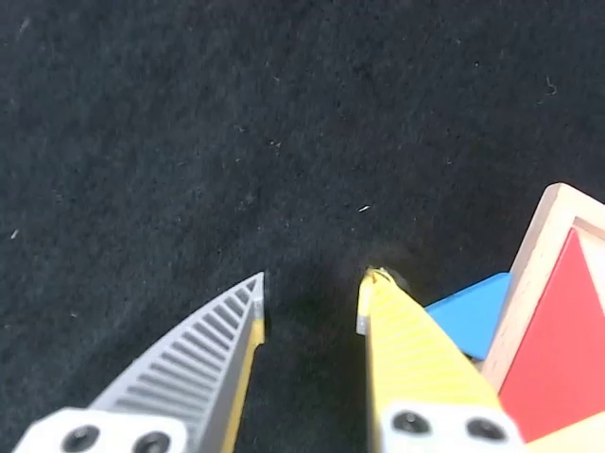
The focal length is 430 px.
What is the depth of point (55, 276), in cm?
14.8
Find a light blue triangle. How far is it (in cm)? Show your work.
Position in the image: (468, 310)
Edges: (466, 288), (491, 341)
Apparent size = √((491 − 466)² + (341 − 288)²) = 59 px
Real size ≈ 2.1 cm
Distance from the camera = focal length × real size ÷ apparent size = 430 × 2.1 ÷ 59 = 15.3 cm
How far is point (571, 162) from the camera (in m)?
0.17
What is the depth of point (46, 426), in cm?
7.4
